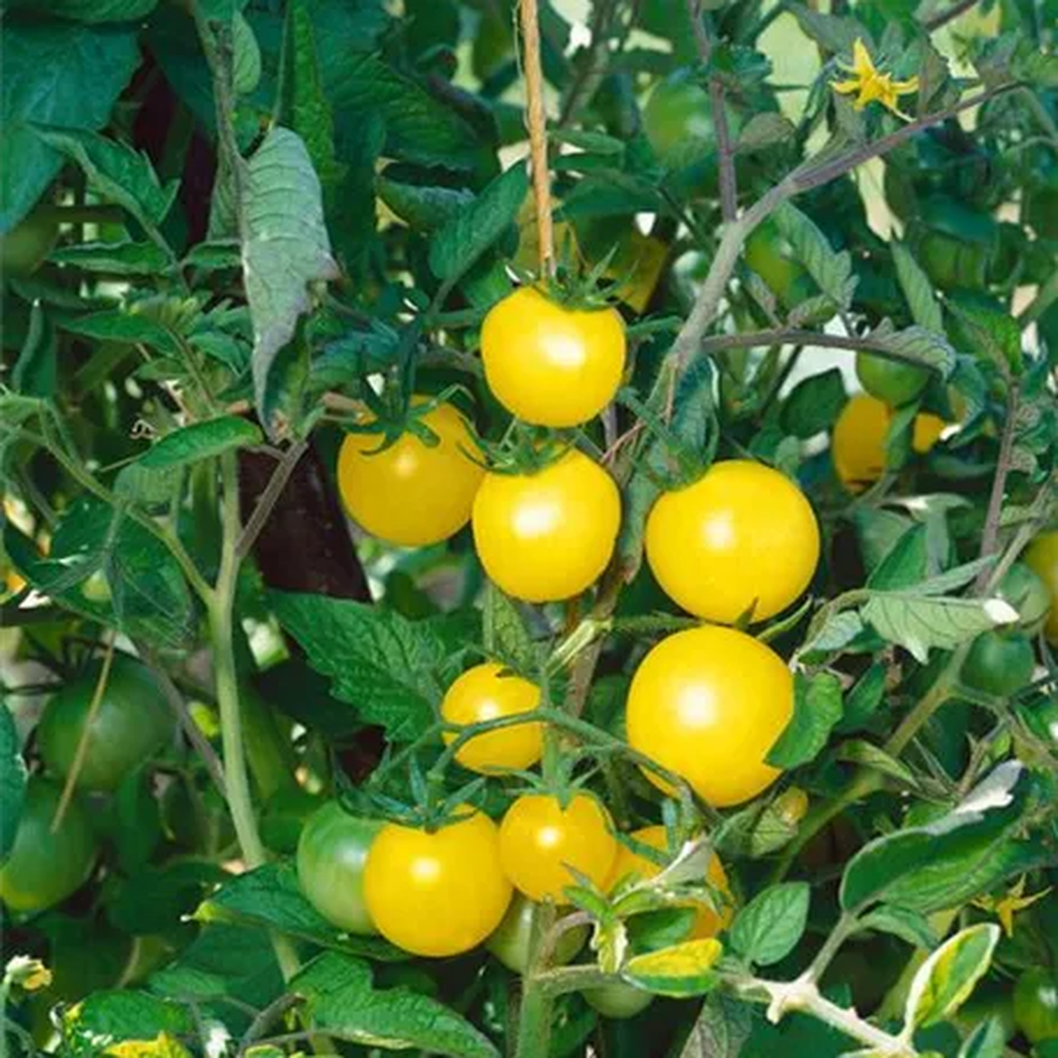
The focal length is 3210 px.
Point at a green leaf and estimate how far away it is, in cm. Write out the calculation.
Pixel: (281, 247)
Opposite edges: (270, 432), (288, 131)
Size in pixels = sqrt((288 - 270)**2 + (432 - 131)**2) = 302 px
Actual size ~ 5.4 cm
Distance from the camera = focal length * actual size / size in pixels = 3210 * 5.4 / 302 = 57.4 cm
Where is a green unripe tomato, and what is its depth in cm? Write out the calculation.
Pixel: (107, 727)
Opposite edges: (47, 764), (158, 687)
Size in pixels = sqrt((158 - 47)**2 + (764 - 687)**2) = 135 px
Actual size ~ 3.3 cm
Distance from the camera = focal length * actual size / size in pixels = 3210 * 3.3 / 135 = 78.5 cm
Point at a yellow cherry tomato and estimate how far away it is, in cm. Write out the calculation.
Pixel: (711, 711)
Opposite edges: (687, 632), (738, 803)
Size in pixels = sqrt((738 - 687)**2 + (803 - 632)**2) = 178 px
Actual size ~ 3.4 cm
Distance from the camera = focal length * actual size / size in pixels = 3210 * 3.4 / 178 = 61.3 cm
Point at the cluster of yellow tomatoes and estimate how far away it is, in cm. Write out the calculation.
Pixel: (558, 562)
Opposite edges: (506, 929), (613, 312)
Size in pixels = sqrt((613 - 506)**2 + (929 - 312)**2) = 626 px
Actual size ~ 12.0 cm
Distance from the camera = focal length * actual size / size in pixels = 3210 * 12.0 / 626 = 61.5 cm
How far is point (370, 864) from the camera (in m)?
0.631
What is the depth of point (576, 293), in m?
0.594
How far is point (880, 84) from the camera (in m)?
0.656
